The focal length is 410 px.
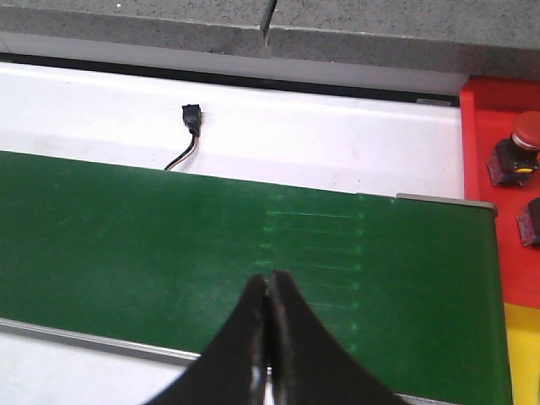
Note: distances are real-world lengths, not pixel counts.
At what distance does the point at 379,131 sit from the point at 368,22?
115 millimetres

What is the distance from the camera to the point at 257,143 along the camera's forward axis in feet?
1.55

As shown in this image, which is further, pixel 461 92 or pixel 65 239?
pixel 461 92

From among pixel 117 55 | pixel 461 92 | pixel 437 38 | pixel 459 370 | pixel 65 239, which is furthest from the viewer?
pixel 117 55

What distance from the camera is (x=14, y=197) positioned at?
14.67 inches

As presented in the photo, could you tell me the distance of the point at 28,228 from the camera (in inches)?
13.97

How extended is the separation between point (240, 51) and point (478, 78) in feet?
0.84

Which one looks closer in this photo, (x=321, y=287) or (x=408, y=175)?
(x=321, y=287)

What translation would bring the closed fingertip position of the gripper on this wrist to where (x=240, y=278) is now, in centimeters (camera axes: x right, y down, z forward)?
(-2.4, 3.3, 20.3)

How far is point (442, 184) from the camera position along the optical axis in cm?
43.0

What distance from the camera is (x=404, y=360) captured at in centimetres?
28.2

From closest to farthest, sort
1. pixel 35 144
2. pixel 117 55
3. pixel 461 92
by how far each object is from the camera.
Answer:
pixel 461 92 < pixel 35 144 < pixel 117 55

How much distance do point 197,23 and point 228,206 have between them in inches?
8.47

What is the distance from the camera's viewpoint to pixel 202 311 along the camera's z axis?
1.010 ft

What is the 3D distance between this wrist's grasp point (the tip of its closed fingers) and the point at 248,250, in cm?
21.5

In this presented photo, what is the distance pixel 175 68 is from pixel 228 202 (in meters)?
0.26

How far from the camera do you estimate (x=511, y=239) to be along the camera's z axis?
39.1cm

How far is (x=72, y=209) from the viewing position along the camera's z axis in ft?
1.18

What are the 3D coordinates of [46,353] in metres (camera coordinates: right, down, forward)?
(-0.194, 0.141, 0.368)

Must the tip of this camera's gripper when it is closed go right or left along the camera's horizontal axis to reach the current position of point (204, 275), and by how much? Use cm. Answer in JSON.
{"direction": "left", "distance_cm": 5.1}

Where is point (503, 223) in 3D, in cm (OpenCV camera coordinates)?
(22.5, 2.9, 40.0)

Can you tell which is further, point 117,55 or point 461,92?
point 117,55

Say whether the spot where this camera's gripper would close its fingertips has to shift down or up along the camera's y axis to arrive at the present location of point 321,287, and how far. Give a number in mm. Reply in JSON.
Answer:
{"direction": "down", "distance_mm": 39}

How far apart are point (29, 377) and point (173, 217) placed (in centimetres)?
18.5

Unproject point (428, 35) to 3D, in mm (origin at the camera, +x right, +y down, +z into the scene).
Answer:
(157, -153, 409)

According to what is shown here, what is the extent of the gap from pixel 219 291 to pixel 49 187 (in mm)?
187

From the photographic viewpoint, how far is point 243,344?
77 mm
